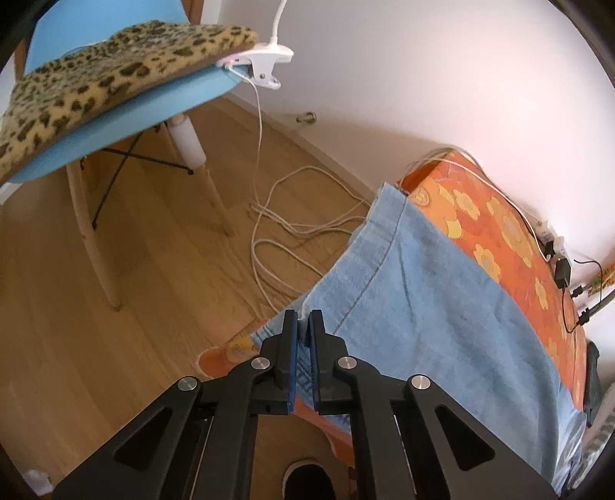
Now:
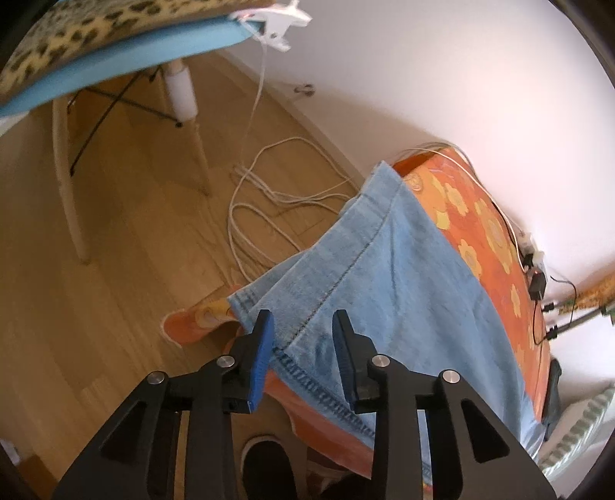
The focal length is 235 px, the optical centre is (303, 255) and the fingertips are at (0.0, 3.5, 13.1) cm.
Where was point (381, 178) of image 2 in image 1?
[385, 200]
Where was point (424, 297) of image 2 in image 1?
[440, 310]
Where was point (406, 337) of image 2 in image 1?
[425, 351]
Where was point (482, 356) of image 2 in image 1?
[509, 357]
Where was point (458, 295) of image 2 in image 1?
[476, 302]
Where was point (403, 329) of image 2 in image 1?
[422, 343]
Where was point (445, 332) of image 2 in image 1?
[466, 342]
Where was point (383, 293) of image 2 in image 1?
[398, 312]
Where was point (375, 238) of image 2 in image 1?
[383, 262]
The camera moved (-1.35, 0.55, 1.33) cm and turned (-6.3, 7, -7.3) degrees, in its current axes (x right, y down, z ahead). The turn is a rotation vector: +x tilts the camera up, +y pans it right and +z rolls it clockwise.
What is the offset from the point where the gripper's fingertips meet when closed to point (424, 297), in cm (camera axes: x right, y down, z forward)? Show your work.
Same point in image 1: (440, 310)
Lens distortion: too large to triangulate
Estimated depth ~ 18.5 cm
Right of the camera ~ 10.6 cm
Down from the camera ~ 3.6 cm
Offset = (right, down, depth) - fingertips = (10.6, 3.6, 18.5) - (0.0, 3.5, 13.1) = (10.6, 0.1, 5.4) cm
Would closing now pinch that exact spot? no
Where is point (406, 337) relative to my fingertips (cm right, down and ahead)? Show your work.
Same point in image 1: (425, 351)
Lens distortion: too large to triangulate
Estimated depth ~ 16.2 cm
Right of the camera ~ 8.0 cm
Down from the camera ~ 6.4 cm
Offset = (right, down, depth) - fingertips = (8.0, 6.4, 16.2) - (0.0, 3.5, 13.1) = (8.0, 2.9, 3.1) cm
Would closing now pinch that exact spot? no
